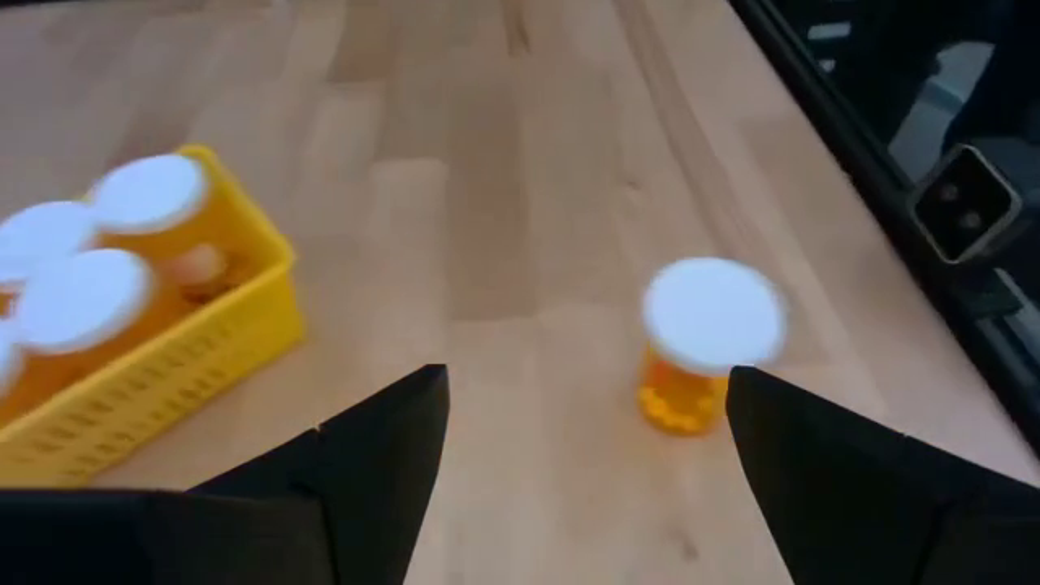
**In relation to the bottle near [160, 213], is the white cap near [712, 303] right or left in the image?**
right

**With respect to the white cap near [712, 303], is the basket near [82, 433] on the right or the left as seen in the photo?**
left

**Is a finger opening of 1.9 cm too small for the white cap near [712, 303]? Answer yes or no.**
yes

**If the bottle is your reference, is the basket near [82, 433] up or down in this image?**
down

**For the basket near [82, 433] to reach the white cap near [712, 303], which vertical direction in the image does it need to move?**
up

